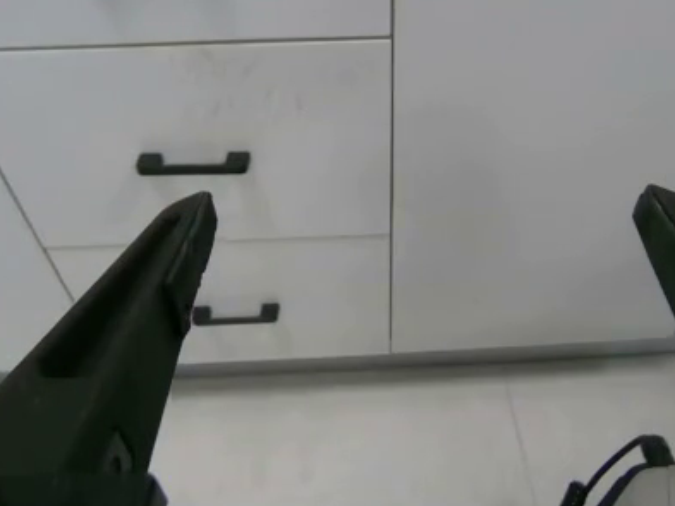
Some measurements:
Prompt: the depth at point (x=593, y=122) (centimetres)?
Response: Approx. 51.2 centimetres.

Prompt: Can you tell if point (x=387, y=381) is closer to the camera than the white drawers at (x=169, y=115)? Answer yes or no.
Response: No.

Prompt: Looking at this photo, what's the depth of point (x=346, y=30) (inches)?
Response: Approx. 18.1 inches.

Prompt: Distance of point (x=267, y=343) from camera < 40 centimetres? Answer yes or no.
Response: No.

